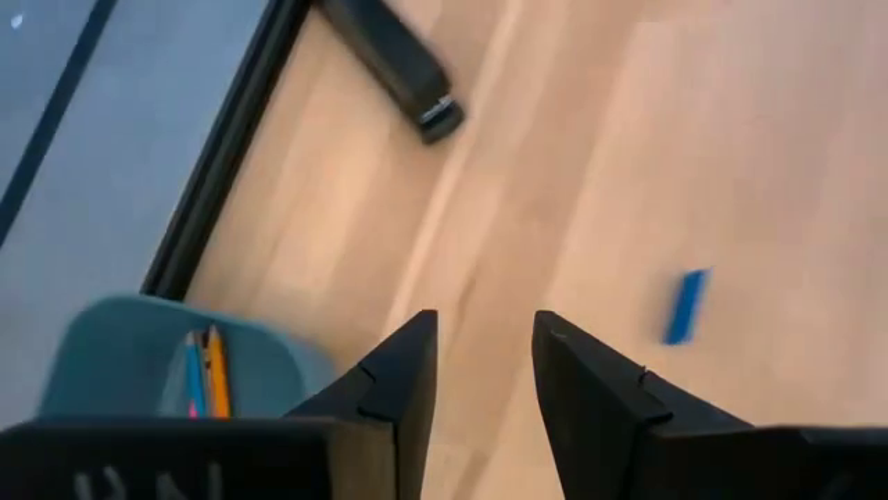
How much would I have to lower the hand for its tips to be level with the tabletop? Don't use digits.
Nineteen centimetres.

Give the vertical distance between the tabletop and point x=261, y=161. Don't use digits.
Zero centimetres.

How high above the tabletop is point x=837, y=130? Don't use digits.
Zero centimetres.

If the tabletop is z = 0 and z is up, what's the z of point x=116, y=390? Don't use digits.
Four centimetres.

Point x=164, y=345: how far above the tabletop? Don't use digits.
Two centimetres.

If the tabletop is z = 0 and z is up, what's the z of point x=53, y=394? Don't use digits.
Eight centimetres.

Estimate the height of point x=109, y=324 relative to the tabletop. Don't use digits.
Seven centimetres.

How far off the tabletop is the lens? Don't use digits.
Thirty centimetres.

